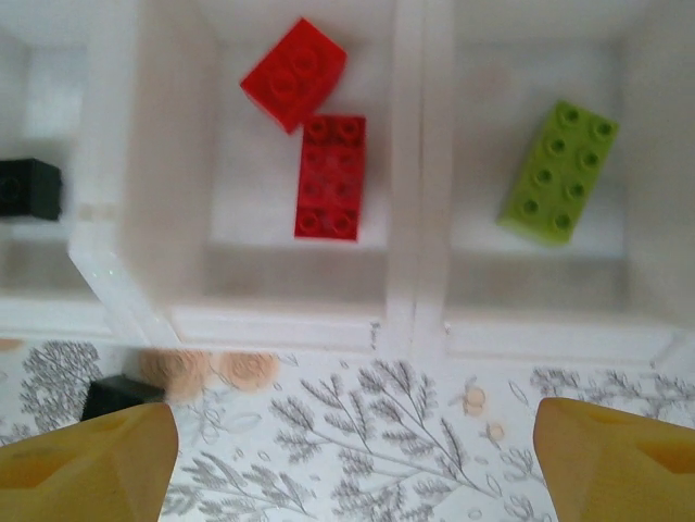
Quick check: is the white tray at (x=304, y=323) to the right of the end effector? Answer: No
Please indicate whether the gripper jaws are to the right or left of the green brick at (x=558, y=170) in the image. Answer: Left
In terms of the image's left and right, which way does the black cube at (x=27, y=187) go to reach the green brick at (x=558, y=170)? Answer: Right
Against the green brick at (x=558, y=170), is the white tray at (x=304, y=323) down or up in the picture? Answer: Down
